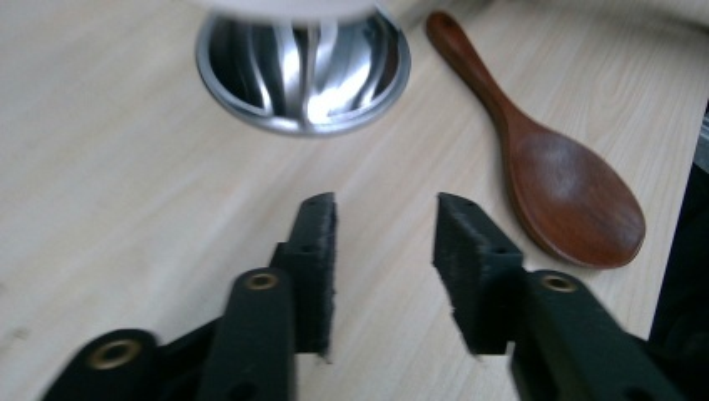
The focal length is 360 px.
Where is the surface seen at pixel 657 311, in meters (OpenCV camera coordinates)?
(0.179, 0.065, 0.213)

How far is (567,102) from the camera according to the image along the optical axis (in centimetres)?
26.7

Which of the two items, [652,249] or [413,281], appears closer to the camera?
[413,281]

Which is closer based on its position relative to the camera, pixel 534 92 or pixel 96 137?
pixel 96 137

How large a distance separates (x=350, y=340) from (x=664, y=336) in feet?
0.593

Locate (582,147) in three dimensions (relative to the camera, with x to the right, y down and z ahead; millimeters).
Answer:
(145, -34, 230)

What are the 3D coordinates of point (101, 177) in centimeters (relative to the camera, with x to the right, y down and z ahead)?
(-14.0, -1.3, 19.9)

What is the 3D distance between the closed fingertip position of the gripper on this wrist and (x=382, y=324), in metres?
0.092

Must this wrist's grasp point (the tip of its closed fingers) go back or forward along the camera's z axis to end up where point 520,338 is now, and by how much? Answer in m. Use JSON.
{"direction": "back", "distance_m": 0.042}

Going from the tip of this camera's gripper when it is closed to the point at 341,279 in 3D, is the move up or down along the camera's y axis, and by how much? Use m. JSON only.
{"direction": "down", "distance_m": 0.034}

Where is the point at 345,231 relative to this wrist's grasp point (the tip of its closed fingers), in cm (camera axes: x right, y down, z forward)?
(-1.5, 1.0, 9.0)

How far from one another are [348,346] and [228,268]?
73 millimetres

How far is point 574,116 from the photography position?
26.2 cm

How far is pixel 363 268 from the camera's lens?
0.646 feet

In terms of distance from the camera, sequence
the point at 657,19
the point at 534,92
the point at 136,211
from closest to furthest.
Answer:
the point at 136,211, the point at 534,92, the point at 657,19

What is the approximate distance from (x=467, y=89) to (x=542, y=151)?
7.0 centimetres

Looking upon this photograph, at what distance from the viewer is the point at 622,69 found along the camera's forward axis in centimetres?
29.0

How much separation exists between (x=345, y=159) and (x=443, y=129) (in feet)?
0.235

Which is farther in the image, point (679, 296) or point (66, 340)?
point (679, 296)

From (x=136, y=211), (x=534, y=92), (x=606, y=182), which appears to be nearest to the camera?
(x=136, y=211)

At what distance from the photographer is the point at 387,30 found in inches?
10.69

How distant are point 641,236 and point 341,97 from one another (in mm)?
198

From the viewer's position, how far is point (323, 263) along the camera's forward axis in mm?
77

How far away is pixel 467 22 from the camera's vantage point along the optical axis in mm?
291

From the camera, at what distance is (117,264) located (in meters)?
0.181

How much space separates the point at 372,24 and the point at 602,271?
0.228m

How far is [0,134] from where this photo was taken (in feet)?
0.666
